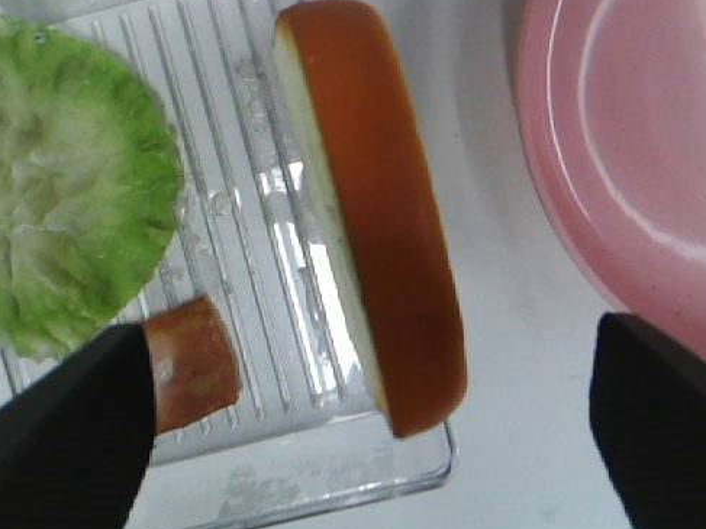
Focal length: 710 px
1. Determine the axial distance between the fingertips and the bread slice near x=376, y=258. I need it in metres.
approx. 0.013 m
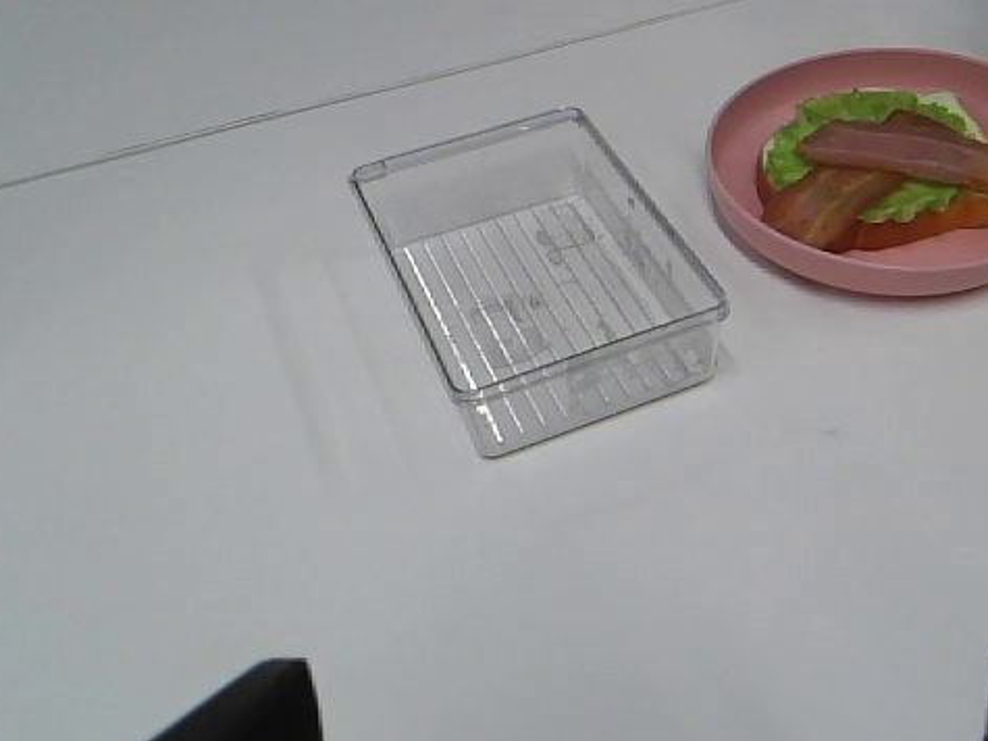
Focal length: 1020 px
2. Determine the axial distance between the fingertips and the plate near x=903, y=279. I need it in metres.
approx. 0.404 m
